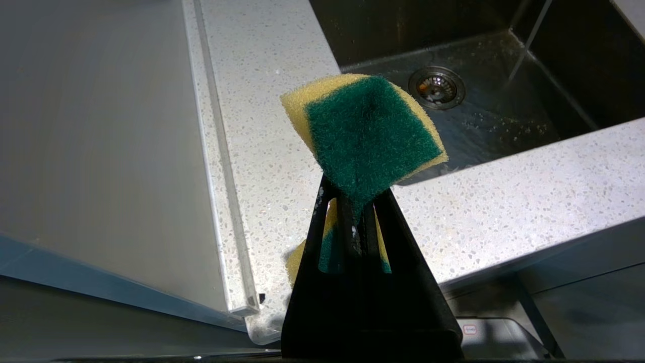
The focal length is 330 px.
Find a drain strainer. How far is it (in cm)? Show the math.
Pixel: (435, 84)
Opposite edges: (408, 87), (464, 87)
Span in the image = 464 − 408 = 56 px
Physical span ≈ 12.0 cm
Depth = focal length × physical span ÷ span in the image = 330 × 12.0 ÷ 56 = 70.7 cm
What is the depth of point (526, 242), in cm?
26.7
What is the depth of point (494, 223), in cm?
27.5
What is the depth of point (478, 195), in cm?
28.7
